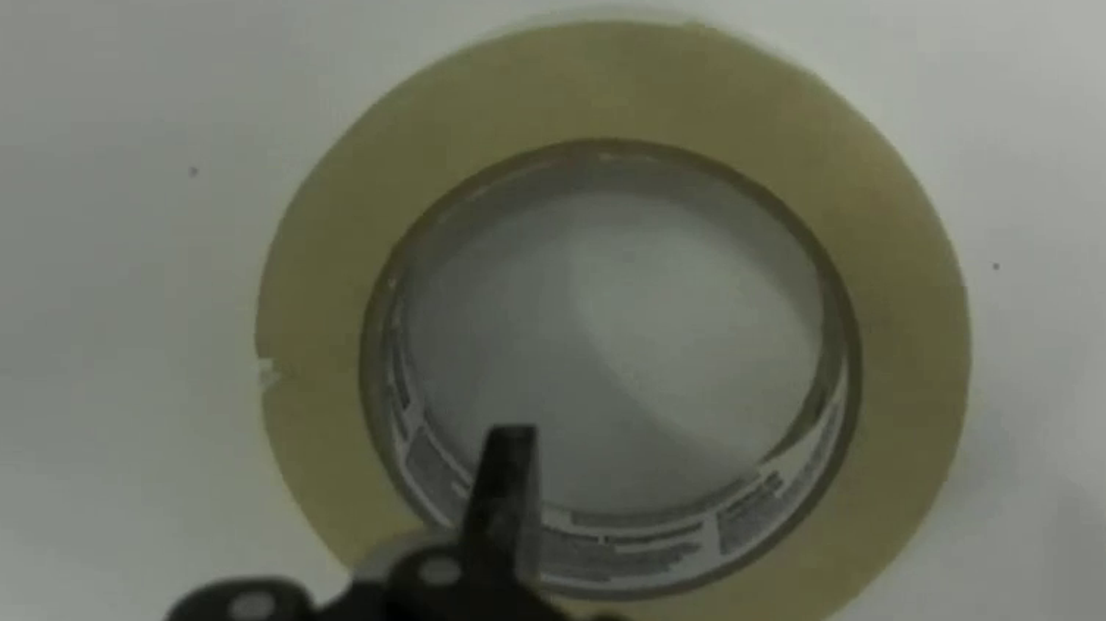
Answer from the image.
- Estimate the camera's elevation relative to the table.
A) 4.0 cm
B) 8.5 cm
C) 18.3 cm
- C) 18.3 cm
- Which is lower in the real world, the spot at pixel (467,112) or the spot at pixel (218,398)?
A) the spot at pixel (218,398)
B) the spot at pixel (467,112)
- A) the spot at pixel (218,398)
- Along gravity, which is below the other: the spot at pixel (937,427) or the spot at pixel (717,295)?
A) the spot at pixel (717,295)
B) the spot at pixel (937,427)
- A) the spot at pixel (717,295)
